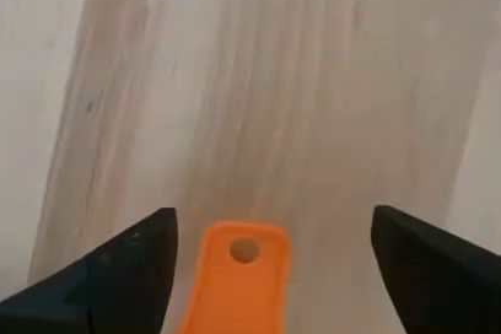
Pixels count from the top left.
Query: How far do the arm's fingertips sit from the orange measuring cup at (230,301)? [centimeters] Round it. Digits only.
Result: 4
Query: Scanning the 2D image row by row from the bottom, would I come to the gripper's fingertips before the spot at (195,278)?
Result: no
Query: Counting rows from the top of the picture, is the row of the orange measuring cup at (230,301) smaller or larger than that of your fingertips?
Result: larger
